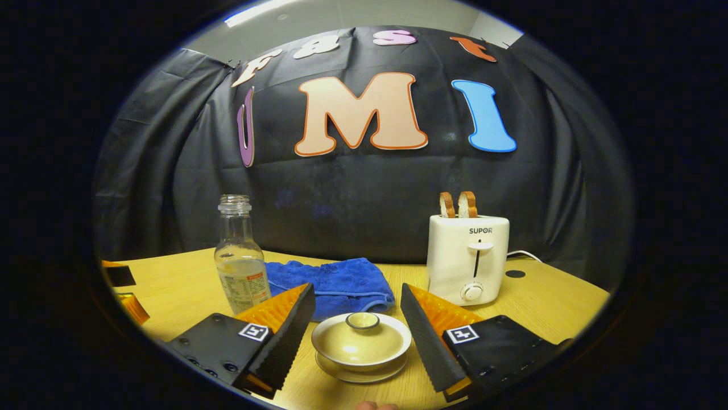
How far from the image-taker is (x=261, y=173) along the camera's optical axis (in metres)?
0.546

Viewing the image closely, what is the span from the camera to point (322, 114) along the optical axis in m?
0.474

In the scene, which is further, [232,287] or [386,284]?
[386,284]

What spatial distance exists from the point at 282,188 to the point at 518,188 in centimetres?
72.6

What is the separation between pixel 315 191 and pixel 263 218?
24.9 cm

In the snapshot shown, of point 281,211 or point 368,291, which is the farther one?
point 281,211

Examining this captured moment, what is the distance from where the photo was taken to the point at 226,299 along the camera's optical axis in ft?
0.764

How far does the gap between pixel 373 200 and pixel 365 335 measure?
40.1 centimetres

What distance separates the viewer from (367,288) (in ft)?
0.916

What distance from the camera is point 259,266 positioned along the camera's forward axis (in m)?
0.173

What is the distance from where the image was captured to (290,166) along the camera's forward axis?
1.701 ft

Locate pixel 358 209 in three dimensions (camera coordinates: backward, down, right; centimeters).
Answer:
(-50.5, -0.2, -1.7)

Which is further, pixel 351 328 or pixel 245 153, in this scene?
pixel 245 153

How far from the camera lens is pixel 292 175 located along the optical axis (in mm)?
523

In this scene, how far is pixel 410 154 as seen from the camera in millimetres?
452

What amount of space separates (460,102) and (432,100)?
0.091 metres

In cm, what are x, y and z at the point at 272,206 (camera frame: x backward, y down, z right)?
(-56.0, -1.1, -31.2)

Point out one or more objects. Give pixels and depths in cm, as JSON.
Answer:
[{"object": "blue towel", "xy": [333, 283], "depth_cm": 29.7}, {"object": "teacup", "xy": [360, 347], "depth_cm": 11.0}]
